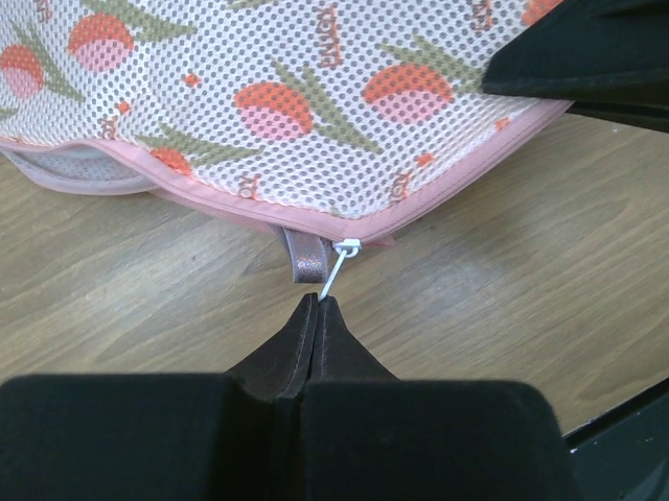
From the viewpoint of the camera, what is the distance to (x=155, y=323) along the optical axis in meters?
0.24

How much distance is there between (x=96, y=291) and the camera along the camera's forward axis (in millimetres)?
233

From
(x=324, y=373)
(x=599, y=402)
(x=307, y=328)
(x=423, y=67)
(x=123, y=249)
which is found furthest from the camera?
(x=599, y=402)

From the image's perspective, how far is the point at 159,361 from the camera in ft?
0.78

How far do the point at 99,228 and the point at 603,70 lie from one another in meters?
0.24

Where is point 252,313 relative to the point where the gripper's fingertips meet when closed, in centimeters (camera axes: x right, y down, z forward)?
(-4.3, 1.5, 9.0)

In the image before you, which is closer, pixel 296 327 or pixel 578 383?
pixel 296 327

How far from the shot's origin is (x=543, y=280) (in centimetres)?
25.0

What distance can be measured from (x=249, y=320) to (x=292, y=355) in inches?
6.11

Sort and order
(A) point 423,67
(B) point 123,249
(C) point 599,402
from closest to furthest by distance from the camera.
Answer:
1. (A) point 423,67
2. (B) point 123,249
3. (C) point 599,402

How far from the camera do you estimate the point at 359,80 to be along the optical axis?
0.470 feet

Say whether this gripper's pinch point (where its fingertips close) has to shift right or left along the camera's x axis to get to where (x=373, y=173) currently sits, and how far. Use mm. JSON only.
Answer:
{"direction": "right", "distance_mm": 19}

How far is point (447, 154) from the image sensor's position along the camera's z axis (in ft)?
0.48

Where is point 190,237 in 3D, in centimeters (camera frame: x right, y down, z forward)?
(-8.5, -1.0, 23.6)

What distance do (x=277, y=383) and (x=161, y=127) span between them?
0.12 m

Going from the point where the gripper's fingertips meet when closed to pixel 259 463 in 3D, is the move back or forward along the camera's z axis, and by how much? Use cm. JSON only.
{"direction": "back", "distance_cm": 9.7}

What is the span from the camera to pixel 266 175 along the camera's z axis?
14.9 cm

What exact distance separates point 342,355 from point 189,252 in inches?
6.74

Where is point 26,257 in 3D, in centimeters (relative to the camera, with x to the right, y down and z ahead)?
(-17.7, 0.1, 23.0)

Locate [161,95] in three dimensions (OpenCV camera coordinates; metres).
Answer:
(-0.065, -0.059, 0.150)

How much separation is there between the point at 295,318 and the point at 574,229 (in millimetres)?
209

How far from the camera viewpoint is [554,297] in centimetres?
25.0

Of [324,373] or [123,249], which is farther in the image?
[123,249]

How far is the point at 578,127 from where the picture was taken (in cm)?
24.9

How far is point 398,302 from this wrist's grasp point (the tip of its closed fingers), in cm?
10.5

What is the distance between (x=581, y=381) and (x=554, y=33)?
213 millimetres

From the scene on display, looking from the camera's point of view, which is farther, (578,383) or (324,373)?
(578,383)
